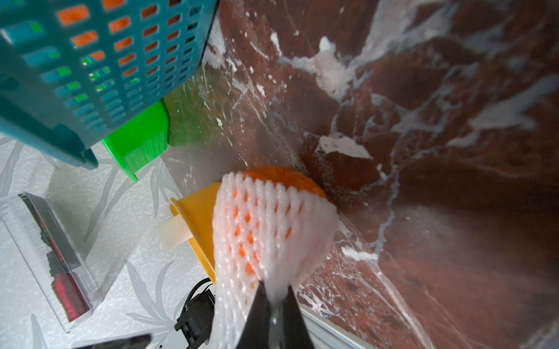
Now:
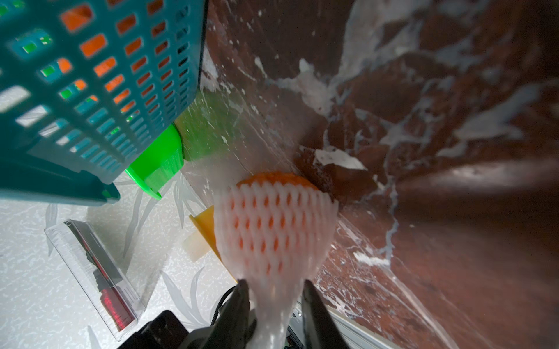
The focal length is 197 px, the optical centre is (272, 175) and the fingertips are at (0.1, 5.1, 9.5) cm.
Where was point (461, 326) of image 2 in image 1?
[439, 321]
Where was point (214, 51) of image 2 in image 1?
[225, 23]
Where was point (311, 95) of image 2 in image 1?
[327, 77]
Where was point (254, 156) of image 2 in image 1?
[250, 142]
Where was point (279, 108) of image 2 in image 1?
[289, 89]
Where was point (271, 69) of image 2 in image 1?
[287, 47]
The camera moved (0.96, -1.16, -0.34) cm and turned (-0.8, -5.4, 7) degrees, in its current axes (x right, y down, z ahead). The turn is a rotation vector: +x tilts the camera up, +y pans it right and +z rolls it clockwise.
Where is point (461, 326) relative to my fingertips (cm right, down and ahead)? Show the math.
Match in image 1: (439, 321)
Lens distortion: small
With the camera's turn undone = (439, 321) rotated by (0.8, 5.4, -7) degrees = (490, 306)
Shift in x = 490 - 461 = 29 px
Pixels from centre = 490 - 272 = 218 px
Depth = (focal length · move right - pixels from centre · move ahead) / shift = (197 · 0.96 - 218 · (-0.34)) / 29 = (189.12 - (-74.12)) / 29 = 263.24 / 29 = 9.1 cm
Right of the camera ≈ 8.7 cm
Down from the camera ≈ 6.5 cm
Offset = (right, down, depth) - fingertips = (8.7, 6.5, 9.1) - (0.1, 5.1, 9.5) = (8.6, 1.4, -0.4) cm
Would closing now pinch that exact spot? no
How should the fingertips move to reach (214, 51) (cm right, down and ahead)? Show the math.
Match in image 1: (225, 23)
Lens distortion: small
With the camera's turn undone = (225, 23) rotated by (0.8, 5.4, -7) degrees = (226, 28)
Shift in y = 28 - 51 = -23 px
Pixels from centre = 28 - 175 = -147 px
Depth = (focal length · move down - pixels from centre · move ahead) / shift = (197 · (-1.16) - (-147) · (-0.34)) / (-23) = (-228.52 - 49.98) / (-23) = -278.5 / (-23) = 12.1 cm
Right of the camera ≈ -3.6 cm
Down from the camera ≈ -7.1 cm
Offset = (right, down, depth) - fingertips = (-3.6, -7.1, 12.1) - (0.1, 5.1, 9.5) = (-3.7, -12.2, 2.6) cm
Would closing now pinch that exact spot? no
